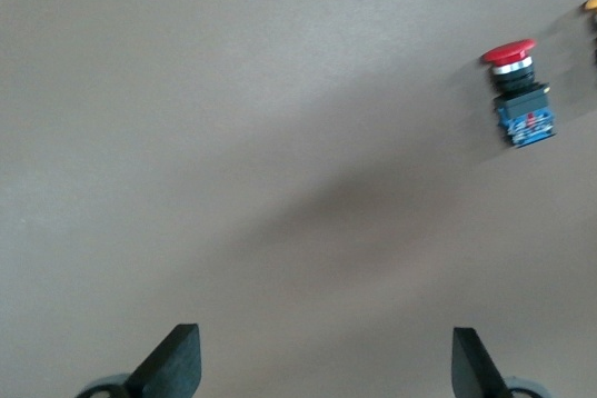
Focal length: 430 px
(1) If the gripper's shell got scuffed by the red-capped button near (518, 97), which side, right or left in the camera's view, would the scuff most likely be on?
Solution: right
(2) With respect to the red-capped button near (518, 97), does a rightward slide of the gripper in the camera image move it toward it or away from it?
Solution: toward it
